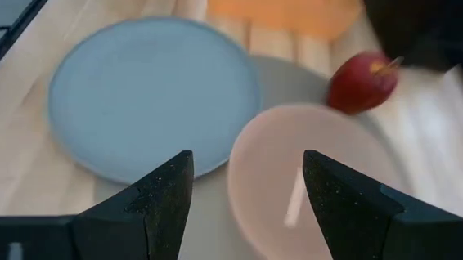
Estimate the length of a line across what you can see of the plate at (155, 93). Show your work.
True size ~ 26.1 cm
Edge pixels: (48, 109), (259, 88)
Size in the image = sqrt((259 - 48)**2 + (109 - 88)**2) = 212 px
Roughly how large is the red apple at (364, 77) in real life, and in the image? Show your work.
True size ~ 8.0 cm
Edge pixels: (357, 113), (370, 52)
Size in the image = sqrt((370 - 357)**2 + (113 - 52)**2) = 62 px
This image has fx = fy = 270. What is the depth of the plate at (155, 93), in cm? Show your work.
Distance from the camera = focal length * true size / size in the image = 270 * 26.1 / 212 = 33.2 cm
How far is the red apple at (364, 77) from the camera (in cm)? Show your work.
Distance from the camera = focal length * true size / size in the image = 270 * 8.0 / 62 = 34.8 cm
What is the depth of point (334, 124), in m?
0.30
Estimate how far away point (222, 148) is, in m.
0.31
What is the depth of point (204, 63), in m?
0.39
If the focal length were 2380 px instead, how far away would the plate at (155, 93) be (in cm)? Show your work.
Distance from the camera = focal length * true size / size in the image = 2380 * 26.1 / 212 = 293.0 cm
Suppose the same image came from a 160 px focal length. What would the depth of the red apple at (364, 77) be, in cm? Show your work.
Distance from the camera = focal length * true size / size in the image = 160 * 8.0 / 62 = 20.6 cm
